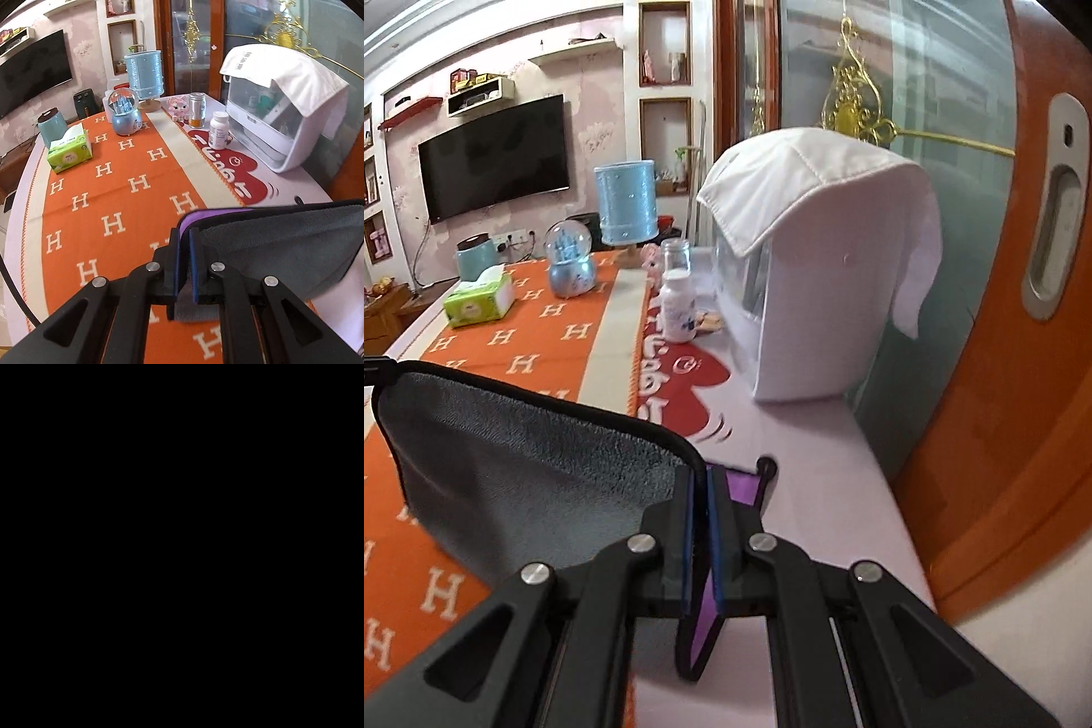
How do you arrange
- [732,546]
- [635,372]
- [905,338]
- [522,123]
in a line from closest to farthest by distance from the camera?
[732,546] < [905,338] < [635,372] < [522,123]

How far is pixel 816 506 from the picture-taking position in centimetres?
29.5

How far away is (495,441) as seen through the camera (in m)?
0.16

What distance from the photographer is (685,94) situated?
148.2 cm

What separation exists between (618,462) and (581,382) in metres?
0.31

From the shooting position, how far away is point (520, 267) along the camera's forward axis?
80.1 cm

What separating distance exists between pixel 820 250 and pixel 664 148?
1942 millimetres

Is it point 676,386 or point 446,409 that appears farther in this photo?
point 676,386

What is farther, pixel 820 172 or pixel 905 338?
pixel 905 338

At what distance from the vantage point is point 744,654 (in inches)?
7.16

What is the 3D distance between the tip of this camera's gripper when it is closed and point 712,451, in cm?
22.3

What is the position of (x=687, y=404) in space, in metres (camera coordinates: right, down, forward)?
(-0.048, 0.048, 0.401)

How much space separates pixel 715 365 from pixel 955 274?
0.32 metres

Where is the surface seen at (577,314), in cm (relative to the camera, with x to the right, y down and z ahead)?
(-27.0, -9.3, 57.3)

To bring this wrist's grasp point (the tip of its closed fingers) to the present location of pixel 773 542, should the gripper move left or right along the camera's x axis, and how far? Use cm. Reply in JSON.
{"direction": "right", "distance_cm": 2.2}

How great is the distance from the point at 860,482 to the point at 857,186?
0.902 feet

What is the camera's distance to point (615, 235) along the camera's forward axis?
0.69m

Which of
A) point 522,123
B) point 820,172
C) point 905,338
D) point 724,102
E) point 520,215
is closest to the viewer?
point 820,172

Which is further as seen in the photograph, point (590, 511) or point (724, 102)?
point (724, 102)

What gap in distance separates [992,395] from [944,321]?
11.4 centimetres

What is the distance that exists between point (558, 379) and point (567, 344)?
0.301ft

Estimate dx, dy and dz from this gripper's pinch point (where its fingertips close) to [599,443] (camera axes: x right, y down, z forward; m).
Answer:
(-0.049, -0.008, 0.020)

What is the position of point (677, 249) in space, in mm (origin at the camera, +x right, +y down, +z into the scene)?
(-84, -198, 559)

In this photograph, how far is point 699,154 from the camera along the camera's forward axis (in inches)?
67.08

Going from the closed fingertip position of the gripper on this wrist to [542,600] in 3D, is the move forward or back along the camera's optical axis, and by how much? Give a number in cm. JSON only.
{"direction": "back", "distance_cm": 7.6}

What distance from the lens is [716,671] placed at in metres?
0.17

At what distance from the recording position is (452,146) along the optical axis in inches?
51.20
